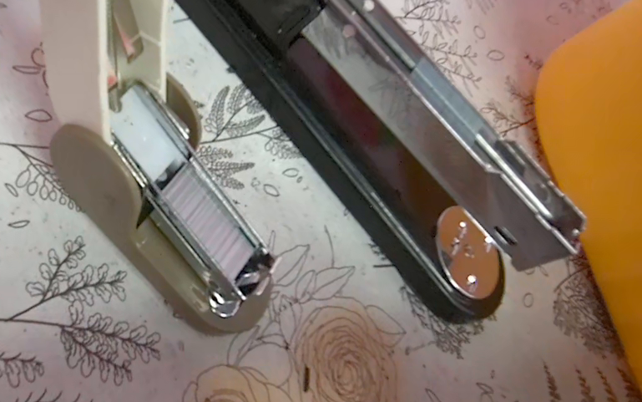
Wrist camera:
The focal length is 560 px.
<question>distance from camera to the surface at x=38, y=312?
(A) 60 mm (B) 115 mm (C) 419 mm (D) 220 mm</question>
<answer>(B) 115 mm</answer>
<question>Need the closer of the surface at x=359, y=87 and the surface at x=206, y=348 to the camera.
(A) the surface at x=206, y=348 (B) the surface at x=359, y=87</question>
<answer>(A) the surface at x=206, y=348</answer>
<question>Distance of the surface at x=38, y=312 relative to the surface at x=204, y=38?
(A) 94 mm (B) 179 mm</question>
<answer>(A) 94 mm</answer>
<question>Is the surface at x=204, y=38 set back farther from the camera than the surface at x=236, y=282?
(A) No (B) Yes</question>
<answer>(B) Yes</answer>
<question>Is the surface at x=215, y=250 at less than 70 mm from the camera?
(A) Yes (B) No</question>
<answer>(B) No</answer>
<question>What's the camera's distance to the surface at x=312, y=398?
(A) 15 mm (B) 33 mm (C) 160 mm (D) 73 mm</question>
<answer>(C) 160 mm</answer>
